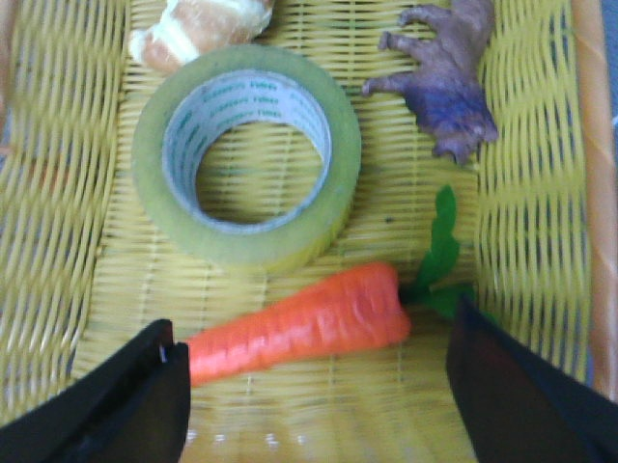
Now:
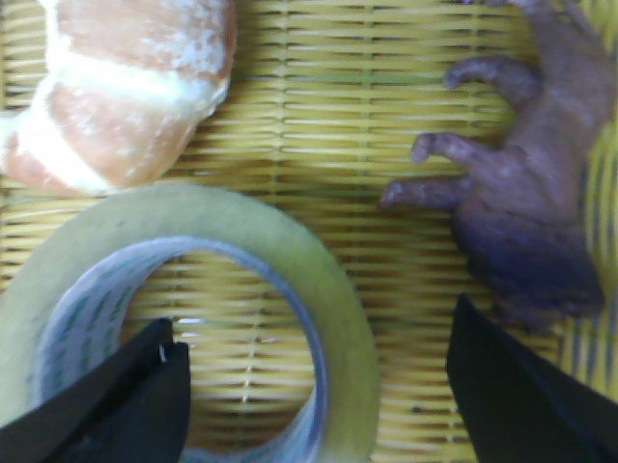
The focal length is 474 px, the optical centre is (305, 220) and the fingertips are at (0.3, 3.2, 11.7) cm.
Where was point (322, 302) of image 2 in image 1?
[327, 99]
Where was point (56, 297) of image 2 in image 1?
[178, 102]
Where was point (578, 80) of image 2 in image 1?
[469, 4]
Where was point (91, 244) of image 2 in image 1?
[198, 74]
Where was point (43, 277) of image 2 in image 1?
[171, 92]
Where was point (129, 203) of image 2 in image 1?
[220, 54]
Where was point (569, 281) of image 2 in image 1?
[472, 112]
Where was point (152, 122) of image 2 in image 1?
[230, 23]
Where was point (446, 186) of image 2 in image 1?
[401, 75]
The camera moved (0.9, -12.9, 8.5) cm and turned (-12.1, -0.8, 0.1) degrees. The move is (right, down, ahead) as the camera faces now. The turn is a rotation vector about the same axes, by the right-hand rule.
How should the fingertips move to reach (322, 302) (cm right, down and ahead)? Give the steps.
In image 1: (327, 99)
Lens distortion: small
With the camera's turn undone = (327, 99) rotated by (12.1, 0.8, -0.1) degrees = (335, -16)
Parallax in y = -16 − 302 = -318 px
Pixels from centre = -16 − 220 = -236 px
Depth = (focal length × move down − pixels from centre × move ahead) ÷ parallax = (474 × (-12.9) − (-236) × 8.5) ÷ (-318) = (-6114.6 − (-2006)) ÷ (-318) = -4108.6 ÷ (-318) = 12.9 cm
Right of the camera = (x − centre x) × depth ÷ focal length = (322 − 305) × 12.9 ÷ 474 = 0.5 cm
Down from the camera = (y − centre y) × depth ÷ focal length = (302 − 220) × 12.9 ÷ 474 = 2.2 cm
Offset = (right, down, depth) − fingertips = (0.5, 2.2, 12.9) − (0.3, 3.2, 11.7) = (0.2, -1.0, 1.2) cm
If I closed now, would that point be between the fingertips? no
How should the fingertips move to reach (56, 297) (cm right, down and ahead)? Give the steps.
In image 1: (178, 102)
Lens distortion: small
With the camera's turn undone = (178, 102) rotated by (12.1, 0.8, -0.1) degrees = (175, -11)
Parallax in y = -11 − 297 = -308 px
Pixels from centre = -11 − 220 = -231 px
Depth = (focal length × move down − pixels from centre × move ahead) ÷ parallax = (474 × (-12.9) − (-231) × 8.5) ÷ (-308) = (-6114.6 − (-1963.5)) ÷ (-308) = -4151.1 ÷ (-308) = 13.5 cm
Right of the camera = (x − centre x) × depth ÷ focal length = (56 − 305) × 13.5 ÷ 474 = -7.1 cm
Down from the camera = (y − centre y) × depth ÷ focal length = (297 − 220) × 13.5 ÷ 474 = 2.2 cm
Offset = (right, down, depth) − fingertips = (-7.1, 2.2, 13.5) − (0.3, 3.2, 11.7) = (-7.4, -1.0, 1.8) cm
If I closed now, would that point be between the fingertips? no
